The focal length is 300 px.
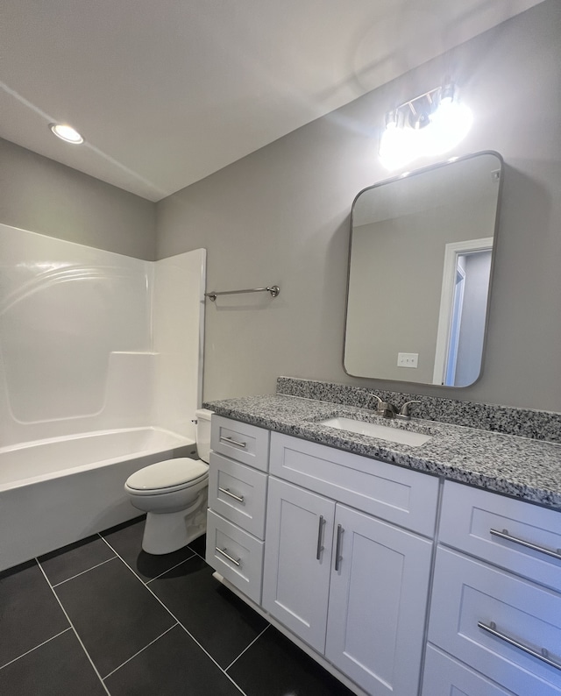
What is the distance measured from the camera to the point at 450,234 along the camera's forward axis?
4.01 ft

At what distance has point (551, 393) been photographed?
102 centimetres

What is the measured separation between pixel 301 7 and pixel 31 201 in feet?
6.80

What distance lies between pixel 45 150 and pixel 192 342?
1615 millimetres

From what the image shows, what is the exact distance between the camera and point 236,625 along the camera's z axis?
4.19ft

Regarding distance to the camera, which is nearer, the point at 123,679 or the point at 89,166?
the point at 123,679

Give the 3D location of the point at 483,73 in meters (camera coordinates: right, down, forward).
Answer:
(0.77, -1.05, 1.14)

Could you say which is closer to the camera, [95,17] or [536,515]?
[536,515]

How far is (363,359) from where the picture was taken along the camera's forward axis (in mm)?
1457

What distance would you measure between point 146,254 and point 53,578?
238 centimetres

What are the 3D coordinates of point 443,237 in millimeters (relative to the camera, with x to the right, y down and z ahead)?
(678, -458, 1244)

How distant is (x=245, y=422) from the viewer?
1267 millimetres

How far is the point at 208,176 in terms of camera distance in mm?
2246

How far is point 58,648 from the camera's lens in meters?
1.16

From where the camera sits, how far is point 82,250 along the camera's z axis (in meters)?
2.31

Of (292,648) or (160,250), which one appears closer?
(292,648)

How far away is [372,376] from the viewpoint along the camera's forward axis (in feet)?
4.67

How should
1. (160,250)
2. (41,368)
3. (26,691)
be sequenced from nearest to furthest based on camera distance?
1. (26,691)
2. (41,368)
3. (160,250)

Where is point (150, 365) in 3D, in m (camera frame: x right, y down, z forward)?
(-1.20, 0.17, 2.74)

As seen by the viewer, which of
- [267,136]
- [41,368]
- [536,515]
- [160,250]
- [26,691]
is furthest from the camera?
[160,250]

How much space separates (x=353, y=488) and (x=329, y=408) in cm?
49

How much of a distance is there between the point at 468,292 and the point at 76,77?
2.03 meters

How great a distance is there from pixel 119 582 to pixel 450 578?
1.54 m
